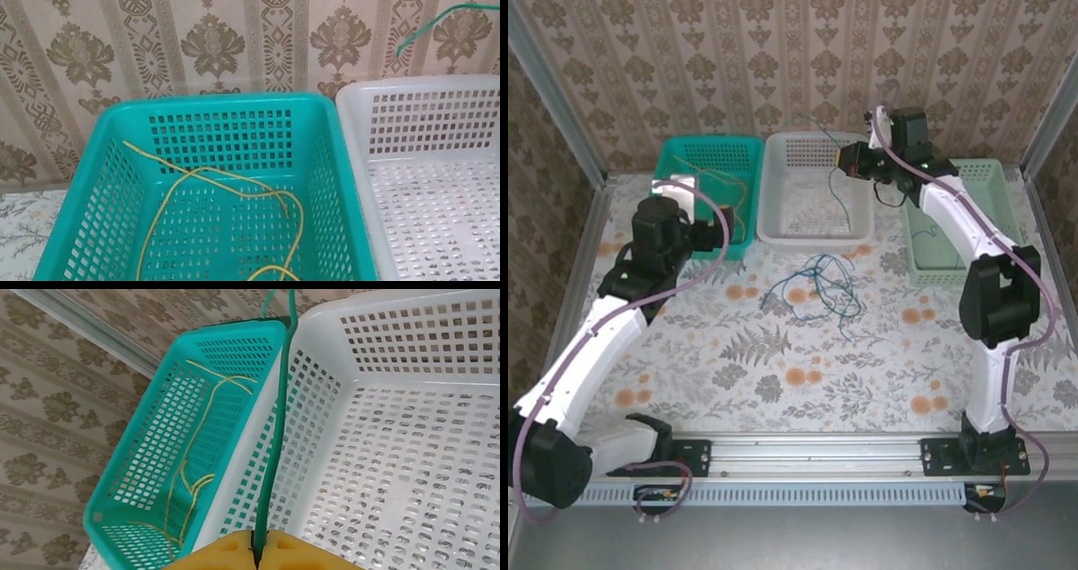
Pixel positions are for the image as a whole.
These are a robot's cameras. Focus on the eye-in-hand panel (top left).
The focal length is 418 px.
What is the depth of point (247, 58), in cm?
46.8
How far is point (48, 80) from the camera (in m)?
0.461
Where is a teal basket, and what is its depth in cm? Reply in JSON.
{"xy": [114, 233], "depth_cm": 42.5}
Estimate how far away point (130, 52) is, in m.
0.448
